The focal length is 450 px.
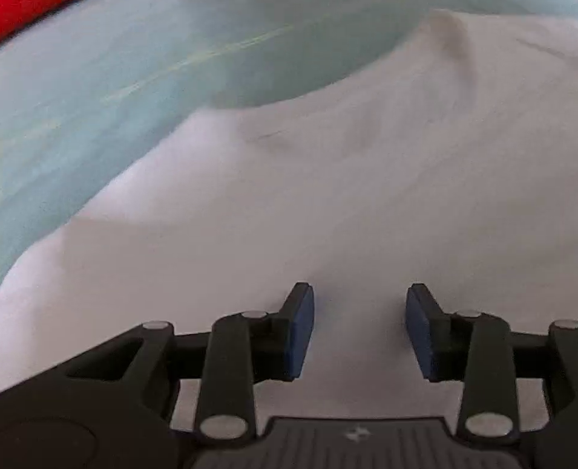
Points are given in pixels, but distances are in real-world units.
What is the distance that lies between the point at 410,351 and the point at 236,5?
269mm

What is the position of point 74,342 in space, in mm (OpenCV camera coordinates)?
(-90, 46, 169)

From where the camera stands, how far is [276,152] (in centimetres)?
21.2

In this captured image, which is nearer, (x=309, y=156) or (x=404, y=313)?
(x=404, y=313)

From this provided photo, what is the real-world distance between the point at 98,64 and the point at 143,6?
2.97 inches

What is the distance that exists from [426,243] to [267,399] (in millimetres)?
87

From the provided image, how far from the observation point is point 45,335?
172 mm

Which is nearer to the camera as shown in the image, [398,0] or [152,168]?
[152,168]

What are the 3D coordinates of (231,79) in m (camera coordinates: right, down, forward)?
(-0.036, -0.090, 0.255)

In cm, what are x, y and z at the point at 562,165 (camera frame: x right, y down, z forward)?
(13.1, -3.1, 18.6)

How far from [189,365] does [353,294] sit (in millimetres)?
85

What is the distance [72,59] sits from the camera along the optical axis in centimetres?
28.9

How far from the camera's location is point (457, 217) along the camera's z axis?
0.179 meters

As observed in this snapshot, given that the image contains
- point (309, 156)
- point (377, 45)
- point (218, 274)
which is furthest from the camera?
point (377, 45)

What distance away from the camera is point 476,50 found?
0.766 feet

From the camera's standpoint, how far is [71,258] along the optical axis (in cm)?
19.1

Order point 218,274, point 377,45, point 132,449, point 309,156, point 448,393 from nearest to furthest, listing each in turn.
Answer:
1. point 132,449
2. point 448,393
3. point 218,274
4. point 309,156
5. point 377,45

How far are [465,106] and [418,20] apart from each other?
100mm

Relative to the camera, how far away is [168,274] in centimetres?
18.1

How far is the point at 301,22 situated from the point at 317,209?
16.1 centimetres

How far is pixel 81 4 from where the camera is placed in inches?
13.25

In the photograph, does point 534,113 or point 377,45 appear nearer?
point 534,113

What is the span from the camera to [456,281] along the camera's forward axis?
0.166m
